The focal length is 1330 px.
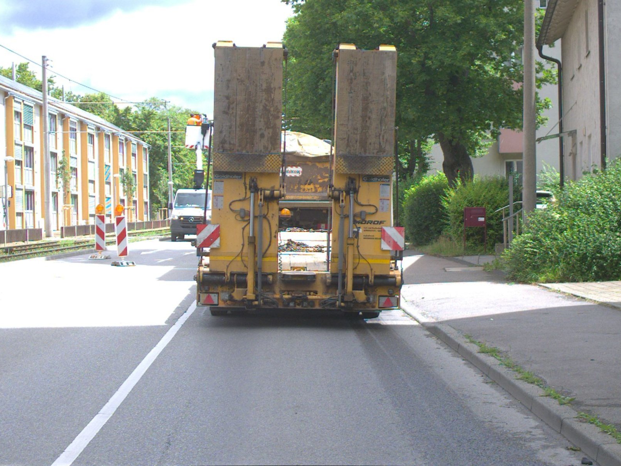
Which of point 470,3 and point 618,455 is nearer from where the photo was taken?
point 618,455

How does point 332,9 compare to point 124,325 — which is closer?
point 124,325

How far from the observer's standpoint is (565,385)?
1071 centimetres

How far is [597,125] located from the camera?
3020 centimetres

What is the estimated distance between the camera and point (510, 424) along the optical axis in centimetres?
957

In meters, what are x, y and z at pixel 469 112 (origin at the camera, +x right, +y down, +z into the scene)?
(4.61, -3.48, 38.63)

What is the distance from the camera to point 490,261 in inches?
1218

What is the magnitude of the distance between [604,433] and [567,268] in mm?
13909

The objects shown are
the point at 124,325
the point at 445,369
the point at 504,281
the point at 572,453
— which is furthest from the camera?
the point at 504,281

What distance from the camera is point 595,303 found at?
59.9 feet

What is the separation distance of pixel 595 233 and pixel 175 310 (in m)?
7.61

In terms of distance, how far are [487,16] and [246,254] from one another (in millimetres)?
23365

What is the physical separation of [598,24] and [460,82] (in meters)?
11.6

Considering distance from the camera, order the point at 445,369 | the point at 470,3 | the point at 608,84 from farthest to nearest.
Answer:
1. the point at 470,3
2. the point at 608,84
3. the point at 445,369

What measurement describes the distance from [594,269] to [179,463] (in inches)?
598

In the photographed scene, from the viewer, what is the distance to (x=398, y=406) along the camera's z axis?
33.9 feet

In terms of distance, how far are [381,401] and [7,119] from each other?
6891cm

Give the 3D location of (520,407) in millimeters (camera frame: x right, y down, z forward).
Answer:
(1623, 1342, 10319)

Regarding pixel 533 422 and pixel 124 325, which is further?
pixel 124 325

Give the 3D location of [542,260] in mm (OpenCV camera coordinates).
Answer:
(3958, 467, 22832)

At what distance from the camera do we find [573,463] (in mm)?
8033

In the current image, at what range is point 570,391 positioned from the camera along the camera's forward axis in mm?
10353

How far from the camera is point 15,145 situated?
78448mm
